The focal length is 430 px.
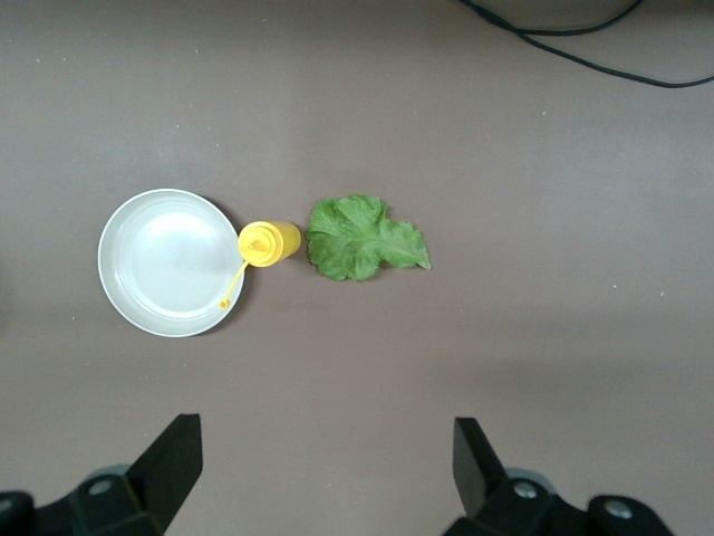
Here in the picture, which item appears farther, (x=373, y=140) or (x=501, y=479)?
(x=373, y=140)

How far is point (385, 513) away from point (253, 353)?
302 mm

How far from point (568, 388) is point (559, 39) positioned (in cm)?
45.8

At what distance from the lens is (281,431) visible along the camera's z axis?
618mm

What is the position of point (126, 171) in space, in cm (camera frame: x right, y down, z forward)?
(-31.8, -13.4, 58.4)

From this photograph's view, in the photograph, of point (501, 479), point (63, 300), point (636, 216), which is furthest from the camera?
point (63, 300)

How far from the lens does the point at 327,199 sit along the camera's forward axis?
1.880 ft

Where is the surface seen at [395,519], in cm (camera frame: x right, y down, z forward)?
(5.2, 36.5, 62.5)

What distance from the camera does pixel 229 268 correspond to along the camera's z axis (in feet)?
1.913

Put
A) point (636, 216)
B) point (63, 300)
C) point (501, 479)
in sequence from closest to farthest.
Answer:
1. point (501, 479)
2. point (636, 216)
3. point (63, 300)

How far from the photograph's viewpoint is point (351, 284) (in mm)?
587

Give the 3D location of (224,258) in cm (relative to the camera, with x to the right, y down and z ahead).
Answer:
(-18.2, -1.5, 58.1)

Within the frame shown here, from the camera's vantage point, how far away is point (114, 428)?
63.0 centimetres

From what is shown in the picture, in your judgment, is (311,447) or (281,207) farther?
(311,447)

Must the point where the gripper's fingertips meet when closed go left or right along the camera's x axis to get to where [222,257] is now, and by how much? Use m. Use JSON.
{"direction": "left", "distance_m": 0.174}

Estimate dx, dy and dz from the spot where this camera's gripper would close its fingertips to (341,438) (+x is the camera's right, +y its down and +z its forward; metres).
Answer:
(-0.015, 0.180, 0.450)

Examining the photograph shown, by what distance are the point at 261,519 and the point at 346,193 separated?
0.494 metres

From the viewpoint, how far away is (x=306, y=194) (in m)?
0.577

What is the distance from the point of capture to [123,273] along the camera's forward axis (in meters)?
0.587

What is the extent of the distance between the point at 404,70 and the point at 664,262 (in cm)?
42.6

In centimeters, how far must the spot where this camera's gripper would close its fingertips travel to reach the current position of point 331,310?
43.0

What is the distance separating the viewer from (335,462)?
2.031ft

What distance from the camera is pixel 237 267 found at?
580mm

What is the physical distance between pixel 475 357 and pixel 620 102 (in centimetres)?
38.1

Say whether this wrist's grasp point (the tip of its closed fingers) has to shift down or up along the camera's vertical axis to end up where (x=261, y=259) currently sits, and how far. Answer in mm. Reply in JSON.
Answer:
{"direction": "up", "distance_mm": 70}

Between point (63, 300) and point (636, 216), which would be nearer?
point (636, 216)

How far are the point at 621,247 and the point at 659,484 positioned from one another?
0.341 meters
